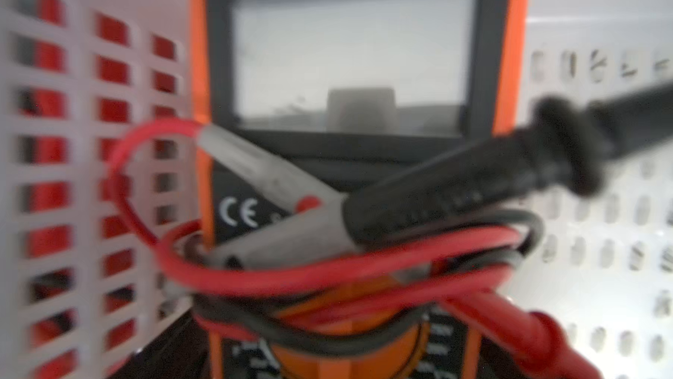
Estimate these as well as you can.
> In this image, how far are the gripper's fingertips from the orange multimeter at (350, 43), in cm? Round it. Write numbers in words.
Nine centimetres.
